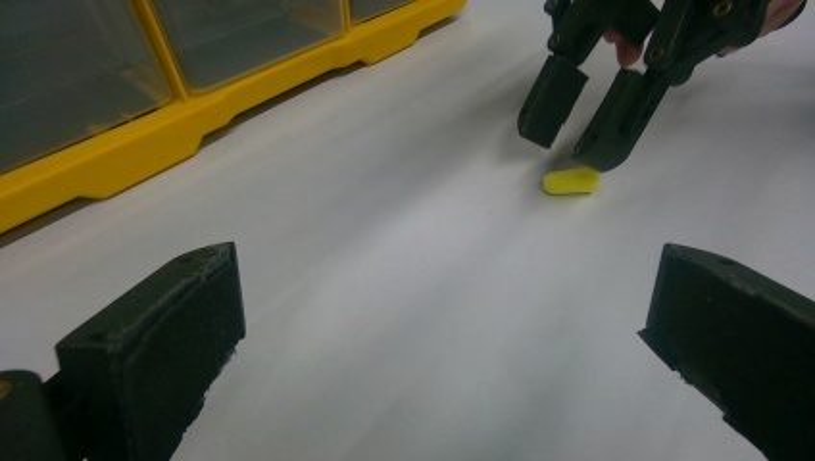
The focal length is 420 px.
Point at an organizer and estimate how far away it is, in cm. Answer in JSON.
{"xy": [131, 73], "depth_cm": 20.0}
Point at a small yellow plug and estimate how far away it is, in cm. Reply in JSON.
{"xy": [573, 181], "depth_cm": 20.1}
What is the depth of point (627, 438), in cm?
13.2
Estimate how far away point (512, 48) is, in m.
0.33
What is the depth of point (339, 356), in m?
0.15
